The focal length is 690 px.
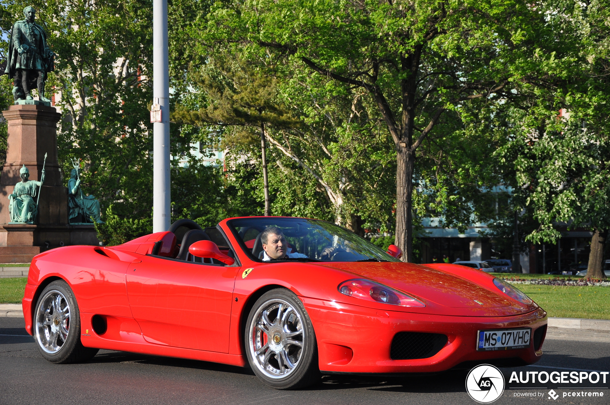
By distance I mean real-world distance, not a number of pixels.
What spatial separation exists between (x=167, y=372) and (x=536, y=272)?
5212cm

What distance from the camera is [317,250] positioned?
5.48m

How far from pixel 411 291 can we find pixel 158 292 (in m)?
2.09

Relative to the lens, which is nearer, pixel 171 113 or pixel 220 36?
pixel 220 36

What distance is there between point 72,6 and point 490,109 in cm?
2859

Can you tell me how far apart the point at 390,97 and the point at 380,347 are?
26.3m

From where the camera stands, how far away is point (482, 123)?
2920cm

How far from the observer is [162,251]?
19.4 ft

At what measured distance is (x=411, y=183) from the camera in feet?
63.2

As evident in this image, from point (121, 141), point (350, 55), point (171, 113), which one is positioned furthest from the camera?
point (121, 141)

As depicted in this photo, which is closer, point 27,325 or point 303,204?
point 27,325

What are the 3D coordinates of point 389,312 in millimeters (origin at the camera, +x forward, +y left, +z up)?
(4301, -528, -691)

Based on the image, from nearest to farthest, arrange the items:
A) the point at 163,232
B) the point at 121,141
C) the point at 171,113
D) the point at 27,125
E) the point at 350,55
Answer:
1. the point at 163,232
2. the point at 350,55
3. the point at 27,125
4. the point at 171,113
5. the point at 121,141

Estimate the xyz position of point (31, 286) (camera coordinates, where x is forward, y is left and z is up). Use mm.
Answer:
(6523, 2591, -797)

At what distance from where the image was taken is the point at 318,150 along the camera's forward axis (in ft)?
109

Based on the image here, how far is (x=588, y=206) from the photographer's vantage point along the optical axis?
960 inches

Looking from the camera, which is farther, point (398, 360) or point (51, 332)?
point (51, 332)

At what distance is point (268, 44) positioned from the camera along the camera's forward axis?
18.6m

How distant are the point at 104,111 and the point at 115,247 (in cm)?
3600

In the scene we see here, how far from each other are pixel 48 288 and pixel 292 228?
7.92 feet

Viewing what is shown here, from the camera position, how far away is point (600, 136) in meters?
24.1

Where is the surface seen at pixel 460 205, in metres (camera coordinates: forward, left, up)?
(34.34, -7.75, -0.14)

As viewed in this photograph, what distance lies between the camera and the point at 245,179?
40.8 m
